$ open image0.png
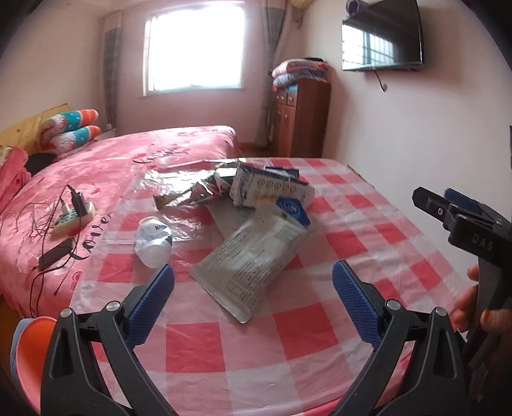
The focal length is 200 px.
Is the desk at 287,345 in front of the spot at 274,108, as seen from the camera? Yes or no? Yes
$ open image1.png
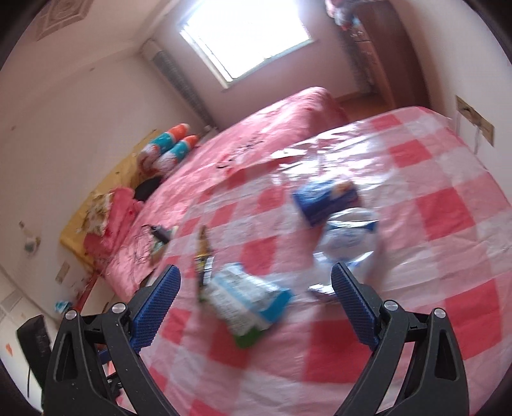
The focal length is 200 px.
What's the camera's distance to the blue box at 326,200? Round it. 21 cm
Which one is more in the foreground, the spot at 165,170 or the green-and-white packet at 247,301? The green-and-white packet at 247,301
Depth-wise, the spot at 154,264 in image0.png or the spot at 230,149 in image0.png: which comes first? The spot at 154,264 in image0.png
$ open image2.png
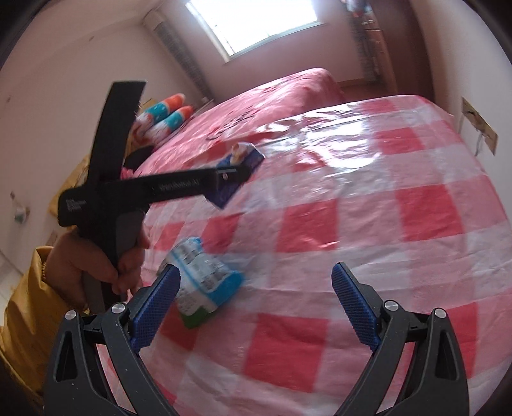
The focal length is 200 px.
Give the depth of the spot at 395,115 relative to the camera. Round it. 21 cm
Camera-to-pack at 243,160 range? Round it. 20 cm
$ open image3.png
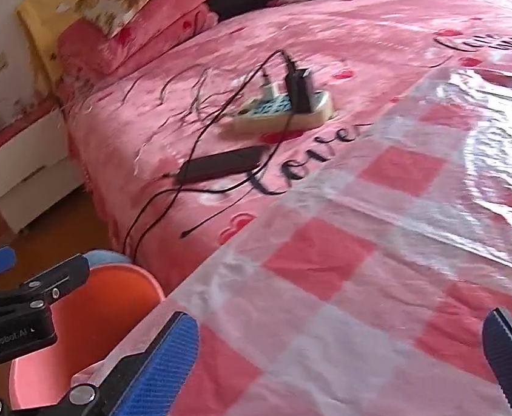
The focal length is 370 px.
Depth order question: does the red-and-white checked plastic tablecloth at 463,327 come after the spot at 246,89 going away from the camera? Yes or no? No
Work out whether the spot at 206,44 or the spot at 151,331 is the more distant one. The spot at 206,44
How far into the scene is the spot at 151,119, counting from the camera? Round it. 85 cm
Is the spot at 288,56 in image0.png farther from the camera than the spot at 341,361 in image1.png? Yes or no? Yes
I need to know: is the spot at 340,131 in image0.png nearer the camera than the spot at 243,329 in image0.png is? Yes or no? No
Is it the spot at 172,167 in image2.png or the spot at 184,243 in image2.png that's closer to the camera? The spot at 184,243 in image2.png
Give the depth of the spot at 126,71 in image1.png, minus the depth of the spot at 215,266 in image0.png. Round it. 168 cm
